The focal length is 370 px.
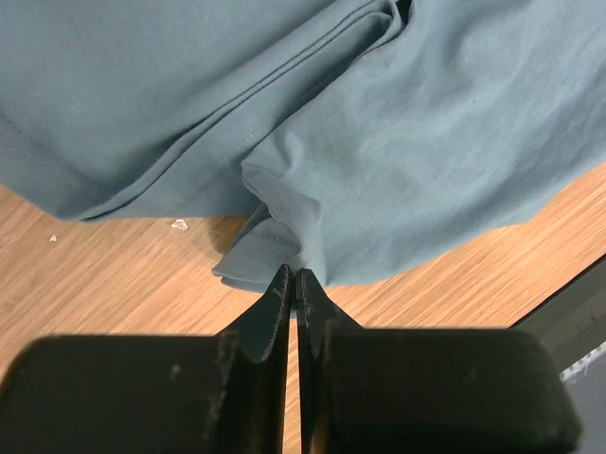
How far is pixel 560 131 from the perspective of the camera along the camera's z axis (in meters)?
0.217

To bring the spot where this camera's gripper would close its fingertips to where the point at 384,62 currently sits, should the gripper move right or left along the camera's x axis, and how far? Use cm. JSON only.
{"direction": "right", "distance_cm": 3.8}

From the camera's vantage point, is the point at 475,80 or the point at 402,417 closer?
the point at 402,417

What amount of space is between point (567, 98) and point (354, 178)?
0.140m

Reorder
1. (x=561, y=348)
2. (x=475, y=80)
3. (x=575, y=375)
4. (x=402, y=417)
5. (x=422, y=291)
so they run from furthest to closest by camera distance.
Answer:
(x=575, y=375) → (x=561, y=348) → (x=422, y=291) → (x=475, y=80) → (x=402, y=417)

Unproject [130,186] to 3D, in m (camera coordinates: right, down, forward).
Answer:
(-0.074, -0.018, 0.157)

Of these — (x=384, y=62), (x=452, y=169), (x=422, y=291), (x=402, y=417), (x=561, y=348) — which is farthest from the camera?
(x=561, y=348)

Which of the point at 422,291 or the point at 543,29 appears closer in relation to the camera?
the point at 543,29

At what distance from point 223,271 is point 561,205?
0.241 metres

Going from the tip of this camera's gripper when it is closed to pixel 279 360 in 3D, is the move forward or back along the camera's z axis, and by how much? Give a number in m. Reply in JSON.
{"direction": "back", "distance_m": 0.076}

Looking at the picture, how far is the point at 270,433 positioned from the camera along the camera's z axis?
6.7 cm

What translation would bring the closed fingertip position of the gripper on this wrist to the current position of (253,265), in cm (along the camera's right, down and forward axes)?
(-2.1, -0.1, 3.0)

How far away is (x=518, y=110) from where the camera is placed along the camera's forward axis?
0.205 m

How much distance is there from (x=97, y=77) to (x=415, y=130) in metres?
0.142

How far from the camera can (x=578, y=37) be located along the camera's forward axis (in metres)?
0.200

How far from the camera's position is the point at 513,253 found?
0.898ft

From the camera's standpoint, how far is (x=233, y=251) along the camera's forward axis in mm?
185

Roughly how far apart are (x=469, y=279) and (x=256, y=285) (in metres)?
0.168

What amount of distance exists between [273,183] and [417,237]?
9.5 centimetres

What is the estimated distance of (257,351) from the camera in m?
0.071

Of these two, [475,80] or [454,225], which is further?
[454,225]

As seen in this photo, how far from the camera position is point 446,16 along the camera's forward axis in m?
0.168

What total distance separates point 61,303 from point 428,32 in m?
0.227

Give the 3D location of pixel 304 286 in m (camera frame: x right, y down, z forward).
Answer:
(0.000, 0.019, 0.122)

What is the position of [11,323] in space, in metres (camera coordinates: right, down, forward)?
(-0.153, 0.050, 0.192)

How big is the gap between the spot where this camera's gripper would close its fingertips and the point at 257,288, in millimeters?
51

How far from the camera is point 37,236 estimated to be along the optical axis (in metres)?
0.176
